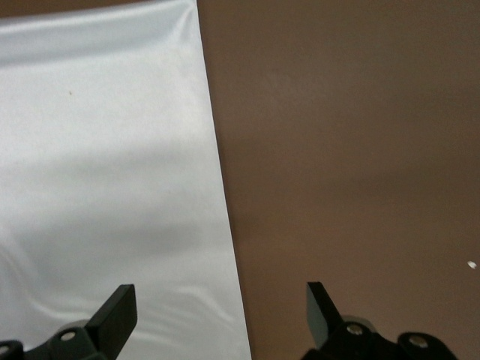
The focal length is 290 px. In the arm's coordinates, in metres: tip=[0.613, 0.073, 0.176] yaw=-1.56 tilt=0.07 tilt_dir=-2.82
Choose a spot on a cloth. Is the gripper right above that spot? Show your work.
Cloth: at (112, 199)
Going straight down, the gripper lands at: (227, 203)
Error right in the image ≈ -0.134 m
Error up in the image ≈ 0.007 m
Image right, in the arm's axes = (cos(yaw), sin(yaw)) = (cos(-1.56), sin(-1.56)) = (0.011, -1.000)
Image up, in the arm's axes = (-sin(yaw), cos(yaw)) = (1.000, 0.011)
Move = error right * image right + error up * image up = -0.134 * (0.011, -1.000) + 0.007 * (1.000, 0.011) = (0.006, 0.134) m
Target = tip + move = (0.613, 0.073) + (0.006, 0.134) = (0.619, 0.207) m
Distance to move = sqrt(0.006^2 + 0.134^2) = 0.134 m
Lined up (within 0.02 m)? 0.134 >= 0.02, so no
